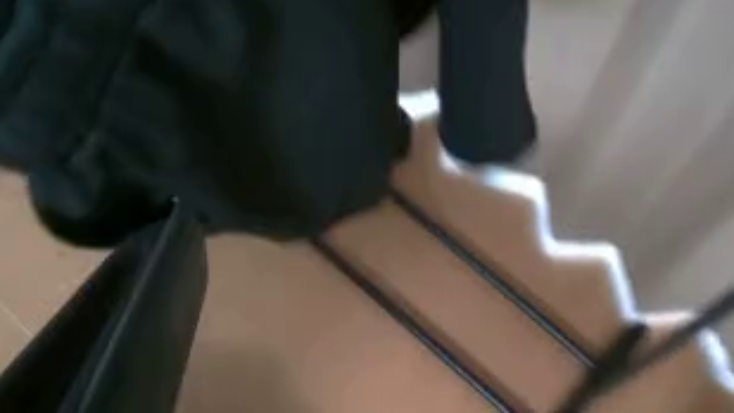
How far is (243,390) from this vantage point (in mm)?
1253

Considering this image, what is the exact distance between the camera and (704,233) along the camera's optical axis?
3.507 feet

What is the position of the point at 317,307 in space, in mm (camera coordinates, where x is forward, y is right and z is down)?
(1317, -83, 173)

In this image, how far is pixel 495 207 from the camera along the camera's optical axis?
4.628ft

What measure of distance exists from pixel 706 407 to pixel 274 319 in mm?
757

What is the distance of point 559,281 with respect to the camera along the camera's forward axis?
1.351 metres

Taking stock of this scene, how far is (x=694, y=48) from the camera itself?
2.911 ft

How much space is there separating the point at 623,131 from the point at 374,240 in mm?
493

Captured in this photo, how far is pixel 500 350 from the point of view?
1.293m

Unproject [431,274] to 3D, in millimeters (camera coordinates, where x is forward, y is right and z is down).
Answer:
(1348, 114, 120)

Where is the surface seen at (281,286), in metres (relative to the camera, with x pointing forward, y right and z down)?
(1.332, -0.144, 0.138)

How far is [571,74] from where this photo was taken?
111.6 cm

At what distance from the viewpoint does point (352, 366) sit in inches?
50.19

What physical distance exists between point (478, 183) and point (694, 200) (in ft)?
1.425

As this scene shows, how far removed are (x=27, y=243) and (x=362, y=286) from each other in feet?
1.899

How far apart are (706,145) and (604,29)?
21.0 centimetres

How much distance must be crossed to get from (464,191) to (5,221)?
0.806 m

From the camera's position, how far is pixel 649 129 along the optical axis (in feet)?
3.398
